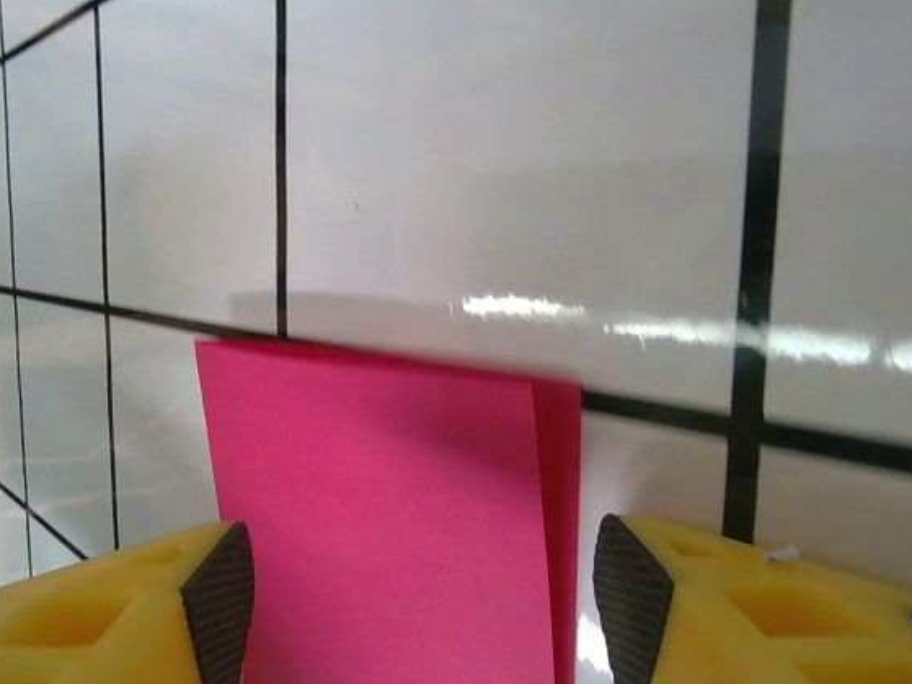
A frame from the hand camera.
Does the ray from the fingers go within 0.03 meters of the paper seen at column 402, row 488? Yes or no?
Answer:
yes
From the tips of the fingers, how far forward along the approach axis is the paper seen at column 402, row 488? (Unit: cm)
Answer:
2.7 centimeters more.
